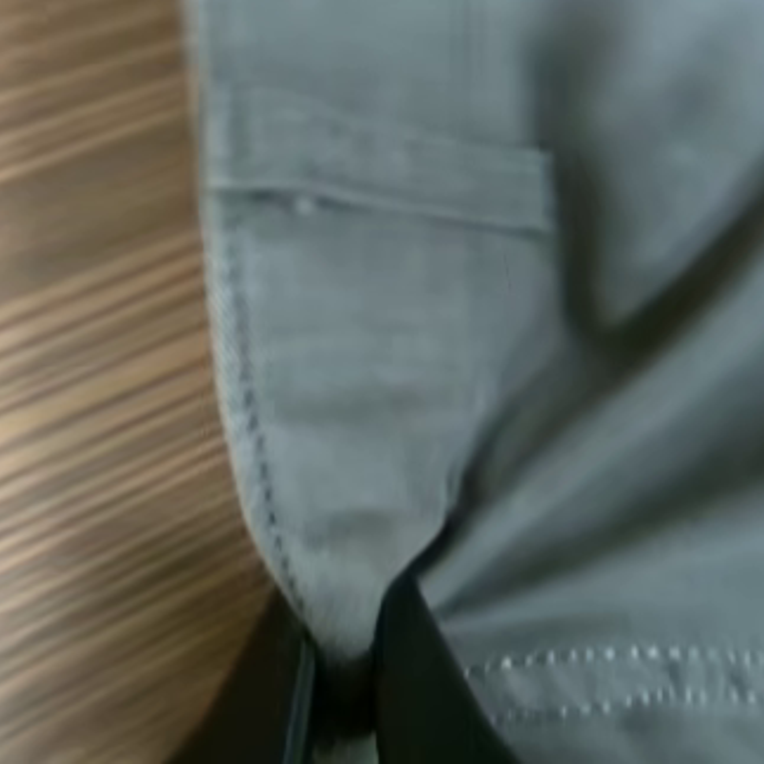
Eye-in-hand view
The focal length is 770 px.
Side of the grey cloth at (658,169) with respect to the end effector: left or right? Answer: Right
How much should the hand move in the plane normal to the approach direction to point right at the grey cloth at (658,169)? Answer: Right: 4.4 centimeters and up: 4.6 centimeters
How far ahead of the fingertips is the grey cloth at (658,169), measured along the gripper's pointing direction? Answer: Roughly 3.8 centimeters
